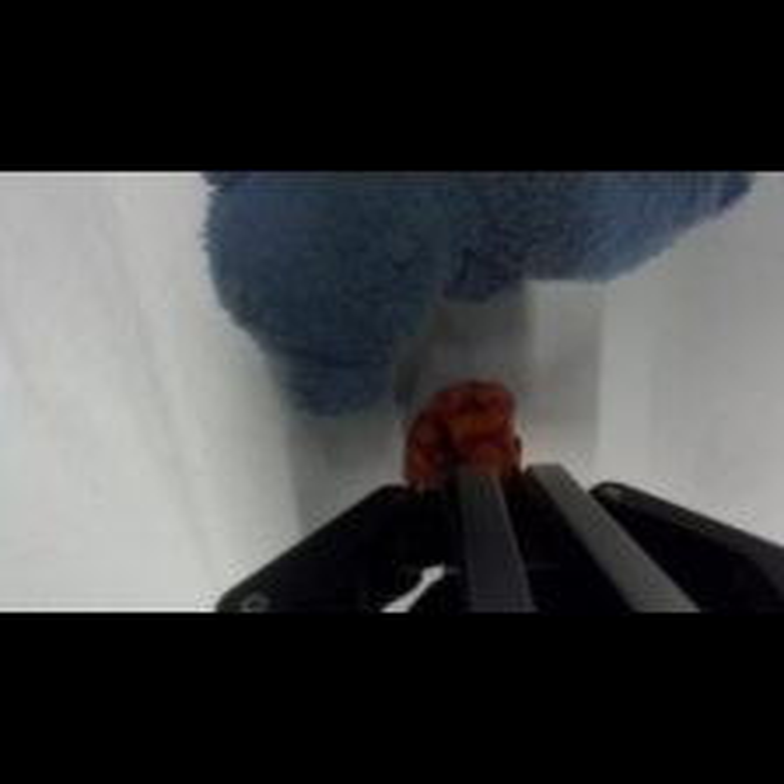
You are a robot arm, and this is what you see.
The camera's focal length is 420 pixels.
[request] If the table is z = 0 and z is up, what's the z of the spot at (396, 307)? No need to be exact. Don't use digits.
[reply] three inches
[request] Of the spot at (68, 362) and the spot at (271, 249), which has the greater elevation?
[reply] the spot at (271, 249)
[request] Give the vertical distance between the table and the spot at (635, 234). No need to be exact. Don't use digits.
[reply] two inches
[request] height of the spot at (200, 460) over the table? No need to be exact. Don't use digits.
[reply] zero inches
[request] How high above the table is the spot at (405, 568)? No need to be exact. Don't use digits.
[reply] three inches
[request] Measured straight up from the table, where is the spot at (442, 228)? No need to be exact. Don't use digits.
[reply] two inches
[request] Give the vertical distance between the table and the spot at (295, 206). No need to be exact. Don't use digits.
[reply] three inches
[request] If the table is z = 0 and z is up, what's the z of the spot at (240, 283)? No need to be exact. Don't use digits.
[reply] three inches
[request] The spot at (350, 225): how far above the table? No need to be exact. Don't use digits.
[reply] three inches
